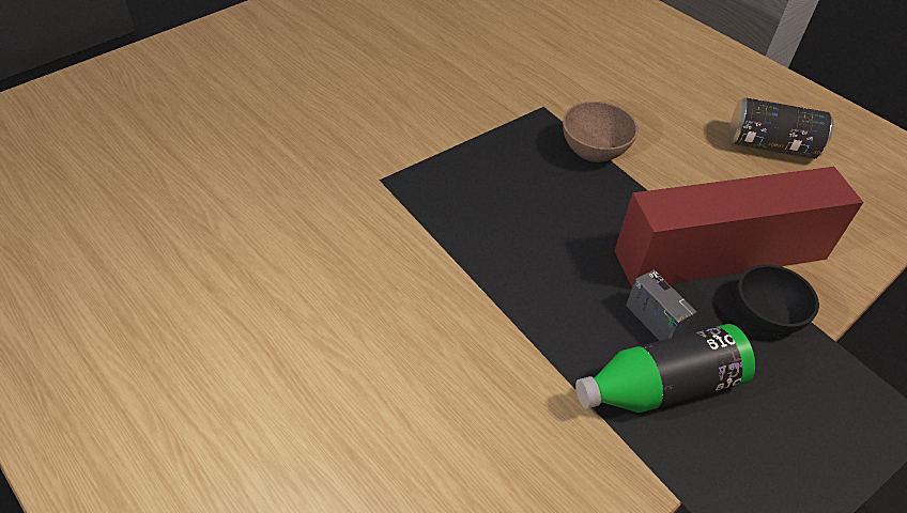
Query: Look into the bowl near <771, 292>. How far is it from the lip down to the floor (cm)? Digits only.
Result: 3.3
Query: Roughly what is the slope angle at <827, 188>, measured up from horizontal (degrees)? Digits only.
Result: 0
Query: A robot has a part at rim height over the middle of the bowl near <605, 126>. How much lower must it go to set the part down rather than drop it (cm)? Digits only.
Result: 4.2
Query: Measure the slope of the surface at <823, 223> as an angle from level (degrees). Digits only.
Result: 90
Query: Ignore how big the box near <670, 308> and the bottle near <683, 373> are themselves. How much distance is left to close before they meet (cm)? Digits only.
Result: 1.1
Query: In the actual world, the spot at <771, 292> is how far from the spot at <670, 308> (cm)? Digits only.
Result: 16.6
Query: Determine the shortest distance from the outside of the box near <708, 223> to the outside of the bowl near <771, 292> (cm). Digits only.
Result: 1.7
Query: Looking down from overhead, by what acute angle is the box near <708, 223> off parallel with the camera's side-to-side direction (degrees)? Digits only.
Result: 13
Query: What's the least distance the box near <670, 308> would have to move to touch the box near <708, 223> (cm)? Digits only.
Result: 1.2
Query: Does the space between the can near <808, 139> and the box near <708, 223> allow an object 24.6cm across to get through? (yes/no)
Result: No
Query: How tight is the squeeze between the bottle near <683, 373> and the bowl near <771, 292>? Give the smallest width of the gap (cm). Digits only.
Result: 4.9
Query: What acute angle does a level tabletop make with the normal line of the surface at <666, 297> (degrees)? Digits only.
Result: 90
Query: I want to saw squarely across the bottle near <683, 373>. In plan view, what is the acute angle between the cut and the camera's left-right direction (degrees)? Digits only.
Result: 70
